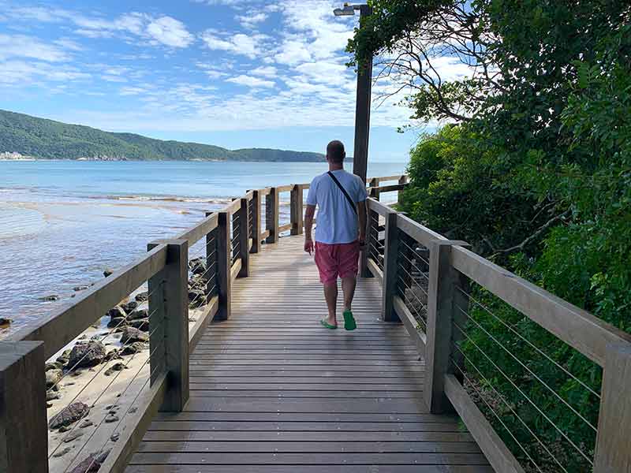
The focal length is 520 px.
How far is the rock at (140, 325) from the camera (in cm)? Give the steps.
Edges: (129, 324), (149, 324)
Physical size ≈ 35.1 cm
Apparent size = 149 - 129 = 20 px
Distance = focal length * physical size / apparent size = 520 * 35.1 / 20 = 912.6 cm
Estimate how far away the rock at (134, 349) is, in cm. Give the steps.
Edges: (120, 352), (145, 345)
Physical size ≈ 37.2 cm
Apparent size = sqrt((145 - 120)^2 + (352 - 345)^2) = 26 px
Distance = focal length * physical size / apparent size = 520 * 37.2 / 26 = 744.0 cm
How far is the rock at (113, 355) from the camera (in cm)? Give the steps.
Edges: (103, 358), (120, 354)
Physical size ≈ 23.9 cm
Apparent size = sqrt((120 - 103)^2 + (358 - 354)^2) = 17 px
Distance = focal length * physical size / apparent size = 520 * 23.9 / 17 = 731.1 cm
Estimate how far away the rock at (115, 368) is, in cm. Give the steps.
Edges: (104, 374), (126, 365)
Physical size ≈ 32.0 cm
Apparent size = sqrt((126 - 104)^2 + (374 - 365)^2) = 24 px
Distance = focal length * physical size / apparent size = 520 * 32.0 / 24 = 693.3 cm
